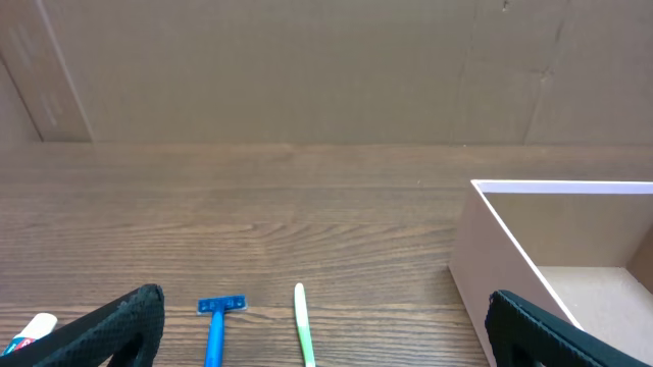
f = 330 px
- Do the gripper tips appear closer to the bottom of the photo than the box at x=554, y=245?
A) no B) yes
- B) yes
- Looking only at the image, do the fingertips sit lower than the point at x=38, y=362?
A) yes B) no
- B) no
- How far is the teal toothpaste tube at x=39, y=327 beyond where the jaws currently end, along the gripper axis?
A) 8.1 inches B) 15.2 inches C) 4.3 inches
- C) 4.3 inches
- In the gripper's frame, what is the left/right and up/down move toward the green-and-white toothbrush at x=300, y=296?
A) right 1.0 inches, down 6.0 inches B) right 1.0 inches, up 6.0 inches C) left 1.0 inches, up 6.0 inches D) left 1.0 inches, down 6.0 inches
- D) left 1.0 inches, down 6.0 inches
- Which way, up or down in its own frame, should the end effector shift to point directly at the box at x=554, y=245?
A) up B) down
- B) down
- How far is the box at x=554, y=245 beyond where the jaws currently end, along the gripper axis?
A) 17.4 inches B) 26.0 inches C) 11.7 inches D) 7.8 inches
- D) 7.8 inches
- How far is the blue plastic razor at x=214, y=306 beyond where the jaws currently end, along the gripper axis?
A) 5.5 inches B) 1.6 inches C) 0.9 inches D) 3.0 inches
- A) 5.5 inches
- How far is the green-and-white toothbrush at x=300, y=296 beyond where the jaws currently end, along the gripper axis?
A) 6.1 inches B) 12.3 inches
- A) 6.1 inches
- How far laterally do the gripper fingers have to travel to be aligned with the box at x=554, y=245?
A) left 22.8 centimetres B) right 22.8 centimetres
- B) right 22.8 centimetres
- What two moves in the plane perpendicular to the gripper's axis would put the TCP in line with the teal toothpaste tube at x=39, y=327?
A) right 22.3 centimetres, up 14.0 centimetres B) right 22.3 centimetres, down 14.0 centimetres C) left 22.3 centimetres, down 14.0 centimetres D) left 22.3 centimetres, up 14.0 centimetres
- C) left 22.3 centimetres, down 14.0 centimetres
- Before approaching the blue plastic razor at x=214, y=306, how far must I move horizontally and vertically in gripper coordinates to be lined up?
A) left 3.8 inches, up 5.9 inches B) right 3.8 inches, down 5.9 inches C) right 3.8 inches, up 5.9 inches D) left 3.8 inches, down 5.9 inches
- D) left 3.8 inches, down 5.9 inches
